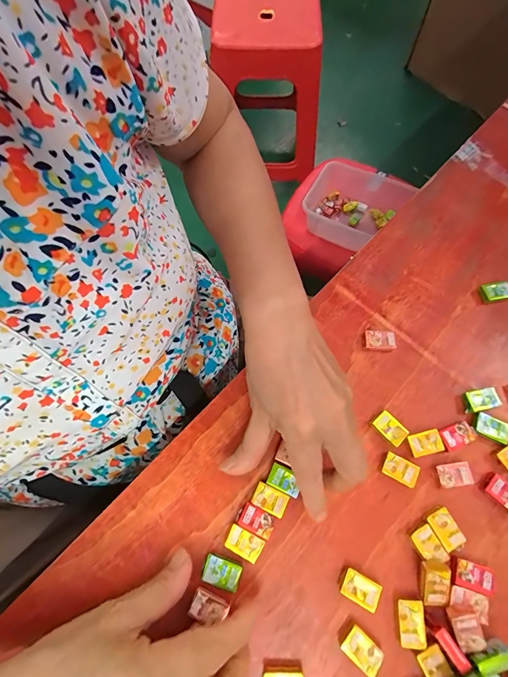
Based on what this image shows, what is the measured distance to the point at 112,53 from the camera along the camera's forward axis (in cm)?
15.0

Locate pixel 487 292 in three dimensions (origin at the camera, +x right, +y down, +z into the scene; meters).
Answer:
(0.216, -0.042, 0.310)

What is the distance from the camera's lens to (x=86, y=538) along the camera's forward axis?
9.79 inches

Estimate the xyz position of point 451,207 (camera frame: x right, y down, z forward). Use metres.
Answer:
(0.210, -0.139, 0.356)

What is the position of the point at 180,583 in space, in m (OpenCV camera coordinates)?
(-0.048, 0.159, 0.218)

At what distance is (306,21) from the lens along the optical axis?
0.843 meters

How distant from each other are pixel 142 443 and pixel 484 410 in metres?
0.294

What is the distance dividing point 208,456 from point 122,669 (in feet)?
0.421

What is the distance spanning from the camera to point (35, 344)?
18.6 cm

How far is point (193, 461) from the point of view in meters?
0.269

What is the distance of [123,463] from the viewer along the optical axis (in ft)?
1.028

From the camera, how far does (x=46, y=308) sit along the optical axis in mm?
173

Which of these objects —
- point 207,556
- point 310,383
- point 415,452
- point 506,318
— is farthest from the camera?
point 506,318

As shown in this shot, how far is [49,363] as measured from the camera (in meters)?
0.195

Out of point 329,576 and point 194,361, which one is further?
point 194,361

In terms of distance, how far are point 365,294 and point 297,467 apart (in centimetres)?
17.7

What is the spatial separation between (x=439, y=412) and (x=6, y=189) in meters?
0.318

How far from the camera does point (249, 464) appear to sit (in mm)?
238

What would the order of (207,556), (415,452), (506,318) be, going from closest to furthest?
(207,556)
(415,452)
(506,318)

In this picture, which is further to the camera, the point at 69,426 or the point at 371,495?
the point at 371,495

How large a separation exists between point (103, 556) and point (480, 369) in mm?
336

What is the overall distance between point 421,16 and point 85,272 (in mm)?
1650

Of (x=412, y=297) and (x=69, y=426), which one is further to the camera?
(x=412, y=297)
